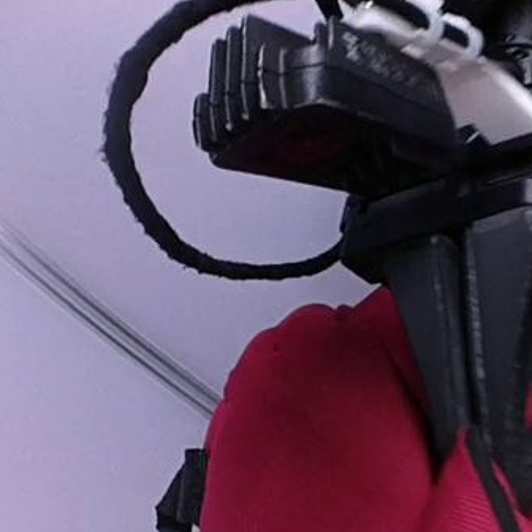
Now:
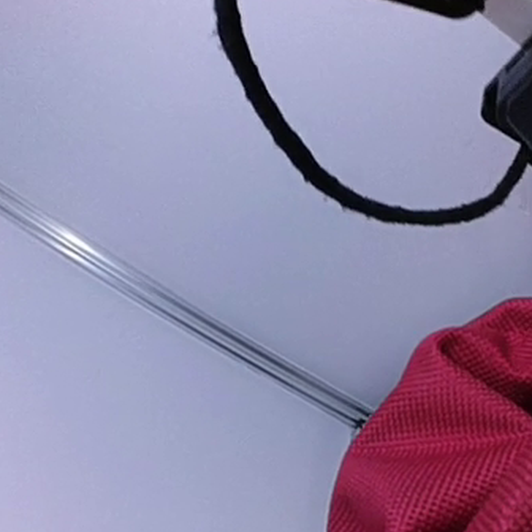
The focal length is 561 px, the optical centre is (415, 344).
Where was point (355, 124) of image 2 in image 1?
hidden
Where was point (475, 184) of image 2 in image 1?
hidden
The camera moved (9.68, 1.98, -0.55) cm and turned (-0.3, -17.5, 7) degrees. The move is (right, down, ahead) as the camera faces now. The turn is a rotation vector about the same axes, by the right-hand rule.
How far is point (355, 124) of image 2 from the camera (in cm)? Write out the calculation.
Match in image 1: hidden, so can't triangulate
Depth ≈ 59.3 cm
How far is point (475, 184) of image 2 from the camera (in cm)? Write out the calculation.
Match in image 1: hidden, so can't triangulate
Depth ≈ 63.0 cm
